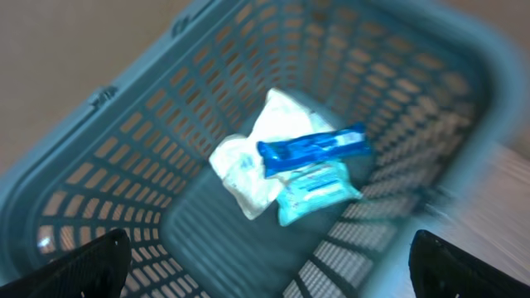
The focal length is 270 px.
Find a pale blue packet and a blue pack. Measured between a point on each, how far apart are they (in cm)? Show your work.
Pale blue packet: at (319, 187), depth ~ 42.1 cm
Blue pack: at (290, 154), depth ~ 40.5 cm
Difference across the image ~ 7.0 cm
Depth difference = 42.1 - 40.5 = 1.6 cm
Distance = sqrt(difference across the image**2 + depth difference**2) = sqrt(7.0**2 + 1.6**2) = 7.2 cm
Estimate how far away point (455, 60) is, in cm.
24.8
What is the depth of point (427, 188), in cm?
21.8
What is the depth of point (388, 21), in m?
0.27
